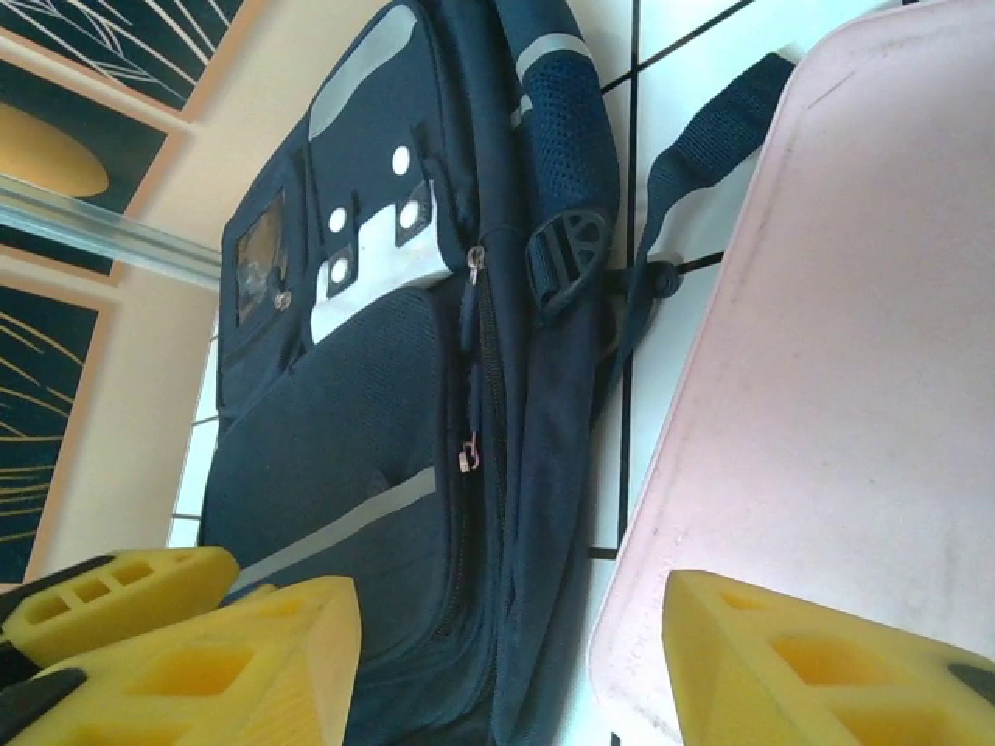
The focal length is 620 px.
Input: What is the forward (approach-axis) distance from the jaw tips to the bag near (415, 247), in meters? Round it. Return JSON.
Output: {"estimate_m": 0.21}
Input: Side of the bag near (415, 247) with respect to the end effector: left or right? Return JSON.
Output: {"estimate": "left"}
